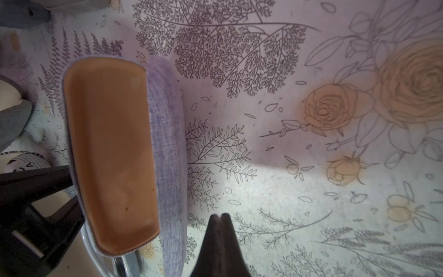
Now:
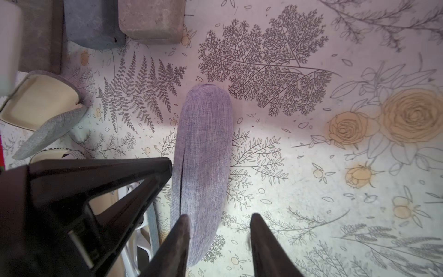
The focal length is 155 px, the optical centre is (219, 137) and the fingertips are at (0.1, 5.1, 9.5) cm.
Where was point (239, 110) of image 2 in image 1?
[192, 93]
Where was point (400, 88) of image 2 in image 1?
[407, 40]
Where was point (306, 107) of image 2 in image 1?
[274, 82]
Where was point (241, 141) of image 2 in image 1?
[199, 132]
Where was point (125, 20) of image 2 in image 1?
out of view
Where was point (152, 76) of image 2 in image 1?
[89, 57]
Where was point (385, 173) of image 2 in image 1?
[379, 165]
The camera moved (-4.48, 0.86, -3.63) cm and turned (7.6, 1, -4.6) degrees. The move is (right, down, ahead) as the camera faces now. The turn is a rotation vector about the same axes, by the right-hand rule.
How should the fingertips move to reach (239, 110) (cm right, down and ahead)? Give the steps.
In image 1: (192, 93)
Lens distortion: small
Corrected for the turn = (192, 93) rotated by (-7.6, -1, 4.6) degrees = (193, 112)
Parallax in x = 193 - 239 = -46 px
Pixels from centre = 193 - 219 = -26 px
Depth = (focal length * move right - pixels from centre * move ahead) / parallax = (155 * (-4.48) - (-26) * (-3.63)) / (-46) = (-694.4 - 94.38) / (-46) = -788.78 / (-46) = 17.1 cm
Right of the camera ~ 2.3 cm
Down from the camera ~ -2.7 cm
Offset = (right, down, depth) - fingertips = (2.3, -2.7, 17.1) - (0.1, 5.1, 9.5) = (2.2, -7.8, 7.6) cm
Would closing now pinch that exact spot? no
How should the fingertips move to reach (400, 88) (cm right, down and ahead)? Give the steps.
In image 1: (407, 40)
Lens distortion: small
Corrected for the turn = (407, 40) rotated by (-7.6, -1, 4.6) degrees = (395, 82)
Parallax in y = 82 - 88 = -6 px, too small to triangulate
Depth ~ 12.2 cm
Right of the camera ~ 14.3 cm
Down from the camera ~ -3.6 cm
Offset = (right, down, depth) - fingertips = (14.3, -3.6, 12.2) - (0.1, 5.1, 9.5) = (14.2, -8.7, 2.7) cm
Would closing now pinch that exact spot? no
